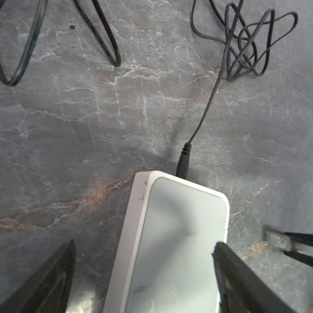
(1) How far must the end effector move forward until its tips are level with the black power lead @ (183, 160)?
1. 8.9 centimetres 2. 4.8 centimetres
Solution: 2
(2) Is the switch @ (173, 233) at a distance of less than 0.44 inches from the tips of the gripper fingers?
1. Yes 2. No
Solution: 2
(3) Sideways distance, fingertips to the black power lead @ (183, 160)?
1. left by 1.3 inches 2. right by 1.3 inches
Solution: 2
